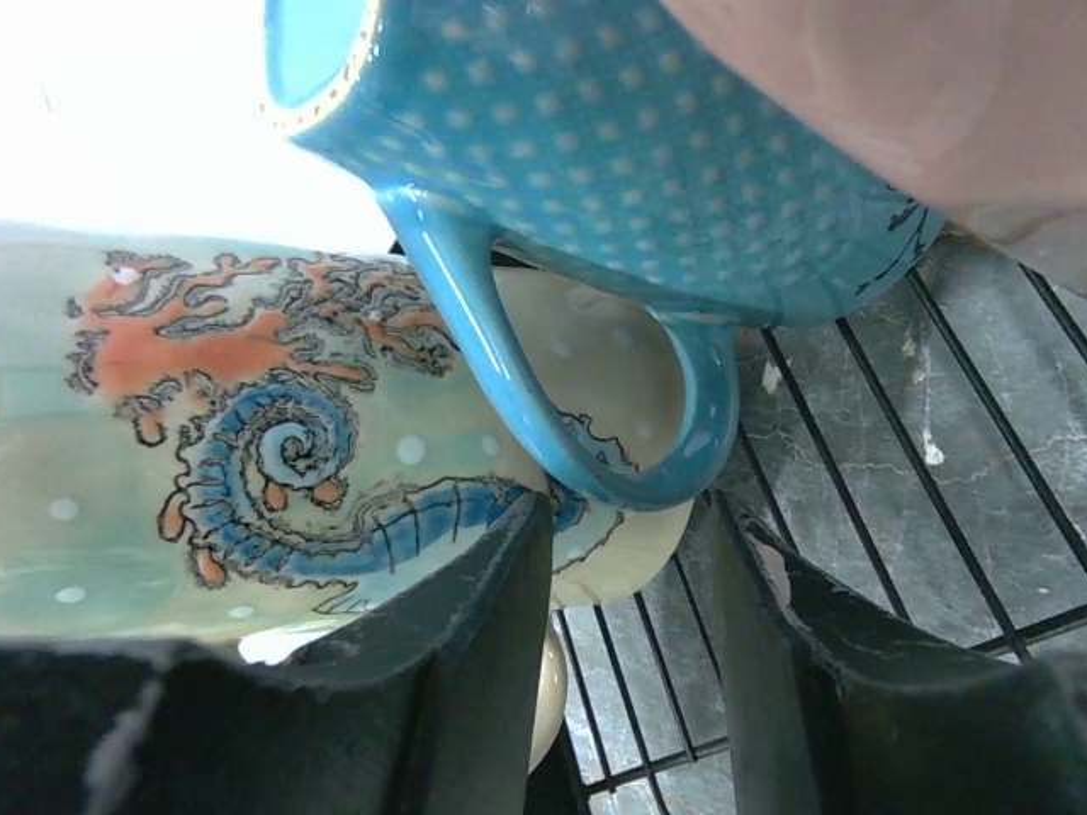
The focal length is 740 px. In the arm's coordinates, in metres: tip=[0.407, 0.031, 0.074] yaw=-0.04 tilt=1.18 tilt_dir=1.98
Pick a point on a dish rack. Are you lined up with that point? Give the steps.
Dish rack: at (1006, 454)
Where the gripper would land, going straight down: (794, 496)
Error right in the image ~ 0.054 m
Error up in the image ~ 0.008 m
Image right, in the arm's axes = (cos(yaw), sin(yaw)) = (cos(-0.04), sin(-0.04)) = (0.999, -0.040)
Image up, in the arm's axes = (-sin(yaw), cos(yaw)) = (0.040, 0.999)
Move = error right * image right + error up * image up = 0.054 * (0.999, -0.040) + 0.008 * (0.040, 0.999) = (0.054, 0.006) m
New position = tip + move = (0.407, 0.031) + (0.054, 0.006) = (0.461, 0.037) m
Length of the move = sqrt(0.054**2 + 0.006**2) = 0.054 m
Lined up (within 0.02 m)? 0.054 >= 0.02, so no
